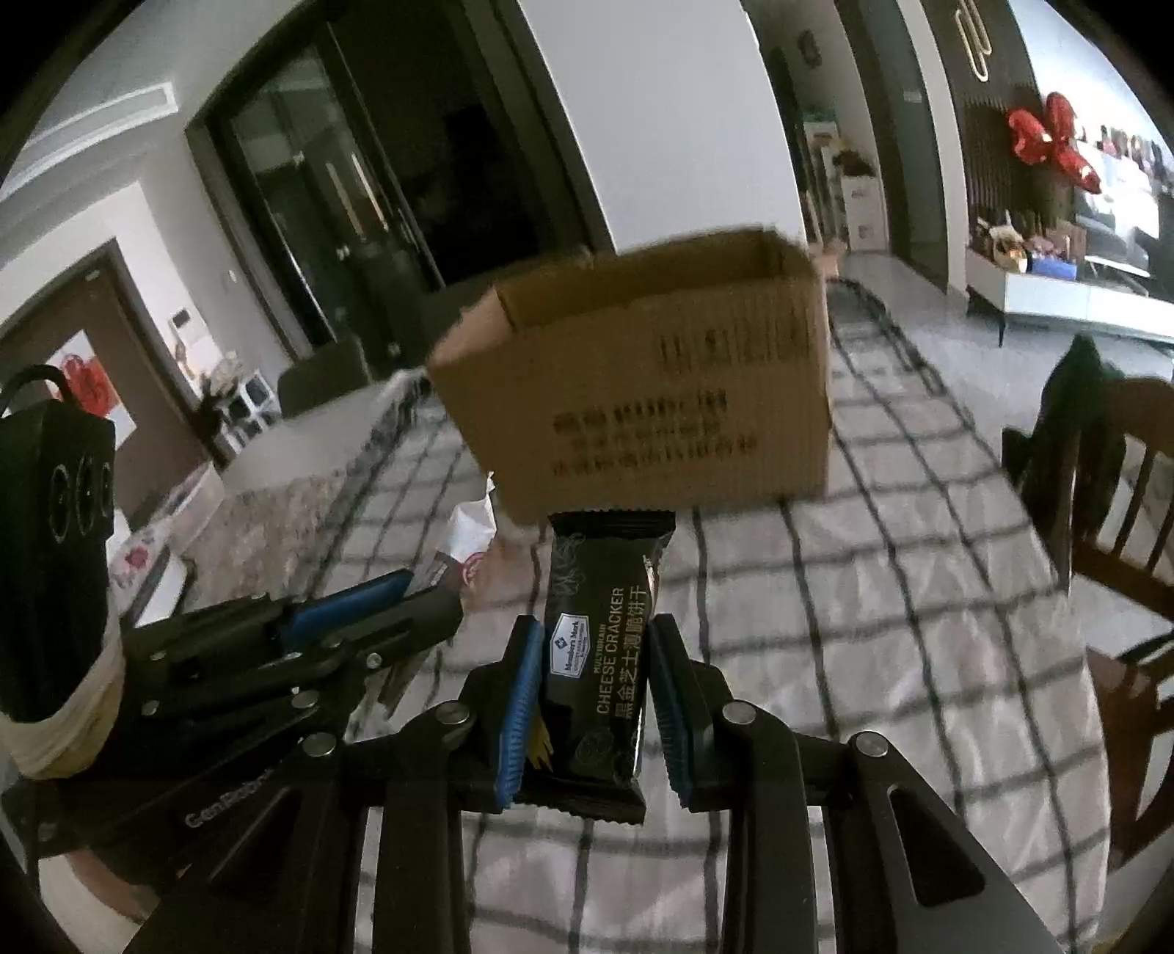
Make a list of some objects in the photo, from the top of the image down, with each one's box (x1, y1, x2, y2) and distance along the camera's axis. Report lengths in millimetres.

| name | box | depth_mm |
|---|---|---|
| cardboard box | [841, 176, 886, 252] | 2248 |
| cardboard box | [427, 230, 831, 522] | 229 |
| dark chair | [277, 337, 373, 418] | 850 |

